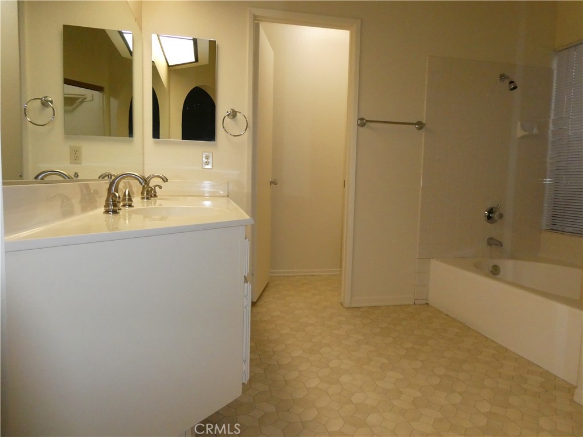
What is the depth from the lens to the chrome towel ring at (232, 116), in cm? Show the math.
Edges: (233, 108), (233, 137)
Physical size across the line of sight ≈ 19.4 cm
Size in pixels = 137 - 108 = 29 px
Focal length ≈ 400 px
Depth = focal length · physical size / size in pixels = 400 · 19.4 / 29 = 267.6 cm
